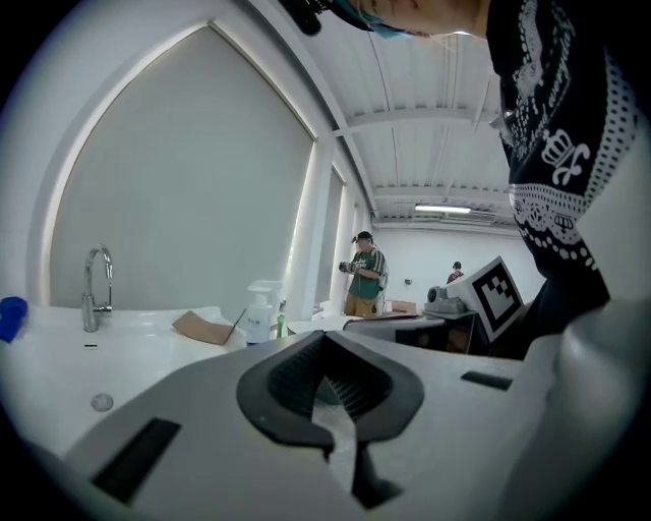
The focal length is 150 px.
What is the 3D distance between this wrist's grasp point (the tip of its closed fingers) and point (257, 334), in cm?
32.0

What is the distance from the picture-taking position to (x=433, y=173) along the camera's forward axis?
2.294 metres

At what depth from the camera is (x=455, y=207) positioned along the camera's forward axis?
255.3 centimetres

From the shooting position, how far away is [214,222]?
75.7 centimetres

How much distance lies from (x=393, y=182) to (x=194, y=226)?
3439 millimetres

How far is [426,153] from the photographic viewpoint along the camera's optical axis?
6.251 feet

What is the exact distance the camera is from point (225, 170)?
76.0cm

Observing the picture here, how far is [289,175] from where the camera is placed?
131.6 cm

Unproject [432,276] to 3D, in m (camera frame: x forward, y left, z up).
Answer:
(3.447, -2.782, -0.441)

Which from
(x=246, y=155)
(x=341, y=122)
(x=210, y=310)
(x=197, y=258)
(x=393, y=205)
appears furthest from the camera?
(x=393, y=205)

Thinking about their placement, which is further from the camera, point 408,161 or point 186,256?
point 408,161

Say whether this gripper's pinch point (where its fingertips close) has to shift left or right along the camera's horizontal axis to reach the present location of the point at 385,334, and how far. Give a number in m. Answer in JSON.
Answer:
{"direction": "right", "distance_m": 0.047}

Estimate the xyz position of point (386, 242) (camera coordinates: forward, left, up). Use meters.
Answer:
(4.048, -1.701, 0.454)

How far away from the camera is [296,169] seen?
140.3 cm

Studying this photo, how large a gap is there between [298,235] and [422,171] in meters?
2.662

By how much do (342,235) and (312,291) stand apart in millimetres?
1297

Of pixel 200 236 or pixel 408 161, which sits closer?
pixel 200 236

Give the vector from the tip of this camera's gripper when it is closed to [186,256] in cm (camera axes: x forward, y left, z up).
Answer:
(51.9, 71.2, 6.5)

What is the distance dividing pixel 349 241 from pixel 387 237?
2015 millimetres

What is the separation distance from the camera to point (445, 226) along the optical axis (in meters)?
3.322

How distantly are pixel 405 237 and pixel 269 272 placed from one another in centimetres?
380.4

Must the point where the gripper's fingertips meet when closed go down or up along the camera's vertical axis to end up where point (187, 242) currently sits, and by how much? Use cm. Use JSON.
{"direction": "up", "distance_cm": 13.7}

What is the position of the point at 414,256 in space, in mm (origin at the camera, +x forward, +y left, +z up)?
(3697, -2371, 57)

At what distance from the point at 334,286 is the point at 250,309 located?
83.15 inches

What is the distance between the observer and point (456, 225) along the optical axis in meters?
3.164

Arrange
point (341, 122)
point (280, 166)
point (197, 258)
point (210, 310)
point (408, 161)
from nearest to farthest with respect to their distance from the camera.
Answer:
point (210, 310), point (197, 258), point (280, 166), point (341, 122), point (408, 161)

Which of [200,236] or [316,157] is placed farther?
[316,157]
